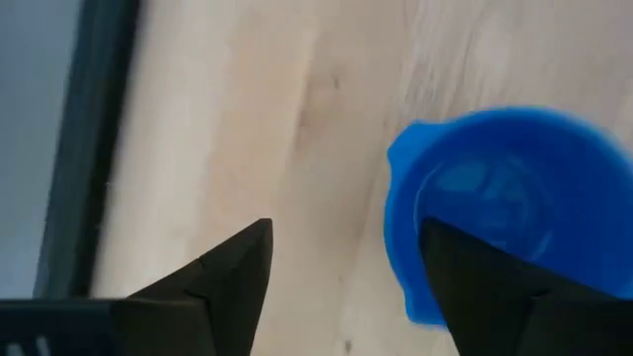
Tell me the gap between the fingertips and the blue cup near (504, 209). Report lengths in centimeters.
6.6
